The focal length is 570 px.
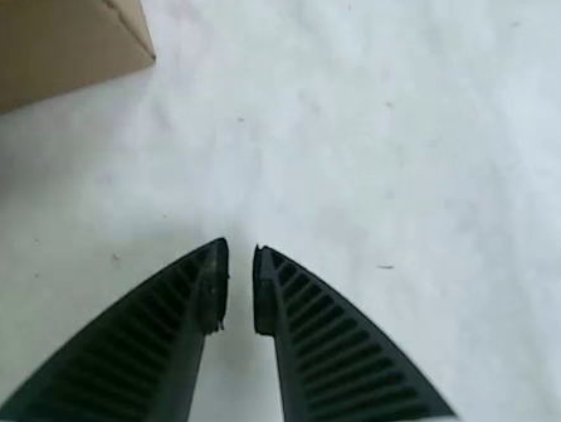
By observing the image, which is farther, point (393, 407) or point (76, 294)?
point (76, 294)

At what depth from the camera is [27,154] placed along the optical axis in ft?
0.619

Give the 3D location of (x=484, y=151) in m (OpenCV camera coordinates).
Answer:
(0.066, -0.019, 0.184)

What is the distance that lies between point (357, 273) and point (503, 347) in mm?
49

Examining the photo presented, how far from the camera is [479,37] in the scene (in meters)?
0.188

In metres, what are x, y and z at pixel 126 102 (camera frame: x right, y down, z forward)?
(-0.052, -0.037, 0.190)

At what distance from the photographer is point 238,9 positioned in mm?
192

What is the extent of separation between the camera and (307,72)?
0.619ft

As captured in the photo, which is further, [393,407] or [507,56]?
[507,56]

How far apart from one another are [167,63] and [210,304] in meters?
0.099

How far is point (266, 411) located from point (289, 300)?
2.79 inches

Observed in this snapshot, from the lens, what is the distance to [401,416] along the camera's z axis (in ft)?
0.287

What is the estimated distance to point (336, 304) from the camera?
0.381 feet

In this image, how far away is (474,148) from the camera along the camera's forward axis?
0.184 m

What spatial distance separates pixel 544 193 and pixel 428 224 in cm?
3.8

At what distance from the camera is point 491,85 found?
0.610ft

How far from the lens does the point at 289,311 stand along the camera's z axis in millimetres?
116

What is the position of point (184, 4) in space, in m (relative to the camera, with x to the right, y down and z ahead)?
(-0.033, -0.071, 0.193)

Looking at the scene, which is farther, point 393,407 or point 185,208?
point 185,208

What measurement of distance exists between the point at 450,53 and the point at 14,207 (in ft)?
0.502
